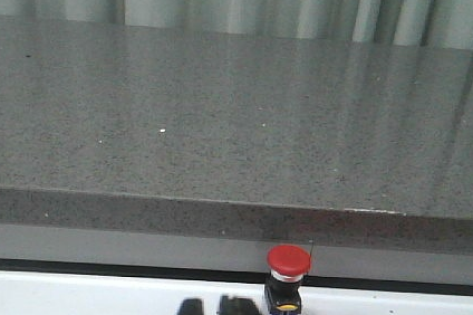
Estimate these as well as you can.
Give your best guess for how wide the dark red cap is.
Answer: 3.6cm
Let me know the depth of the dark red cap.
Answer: 47.2cm
